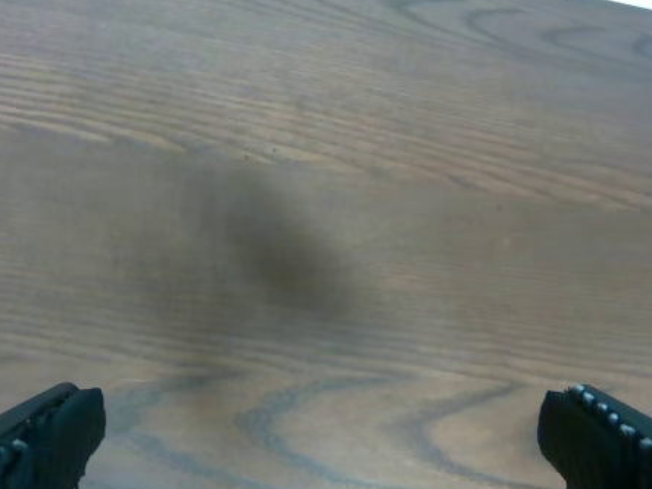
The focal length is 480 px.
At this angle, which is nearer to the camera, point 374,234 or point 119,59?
point 374,234

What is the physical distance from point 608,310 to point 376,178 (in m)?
0.239

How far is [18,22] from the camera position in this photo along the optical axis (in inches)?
17.06

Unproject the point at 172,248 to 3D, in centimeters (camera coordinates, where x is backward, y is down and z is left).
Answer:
(-36.8, 0.3, 11.8)

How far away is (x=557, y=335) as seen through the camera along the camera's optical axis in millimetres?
404

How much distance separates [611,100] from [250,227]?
459 millimetres

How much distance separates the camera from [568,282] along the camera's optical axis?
0.431m

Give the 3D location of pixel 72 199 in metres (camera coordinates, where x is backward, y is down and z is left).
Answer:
(-0.369, -0.035, 0.197)

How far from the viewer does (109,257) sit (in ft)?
1.165

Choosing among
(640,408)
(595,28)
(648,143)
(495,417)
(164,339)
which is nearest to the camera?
(164,339)

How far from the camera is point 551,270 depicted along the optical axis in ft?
1.419

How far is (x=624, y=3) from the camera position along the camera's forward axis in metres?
0.660

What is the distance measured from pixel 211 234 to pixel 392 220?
0.155m

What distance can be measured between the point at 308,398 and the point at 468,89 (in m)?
0.369

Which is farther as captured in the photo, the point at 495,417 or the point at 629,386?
the point at 629,386

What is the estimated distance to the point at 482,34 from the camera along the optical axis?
56.4cm

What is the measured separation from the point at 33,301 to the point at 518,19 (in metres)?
0.607

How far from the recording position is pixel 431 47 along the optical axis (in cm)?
53.5

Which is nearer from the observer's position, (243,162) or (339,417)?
(339,417)

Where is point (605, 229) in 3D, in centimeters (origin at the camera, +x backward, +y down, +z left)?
(-46.8, -1.5, -27.5)

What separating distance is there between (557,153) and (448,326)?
9.61 inches

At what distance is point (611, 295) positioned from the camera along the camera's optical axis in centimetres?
43.4

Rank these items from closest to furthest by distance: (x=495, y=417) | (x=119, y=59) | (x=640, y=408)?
(x=495, y=417), (x=640, y=408), (x=119, y=59)
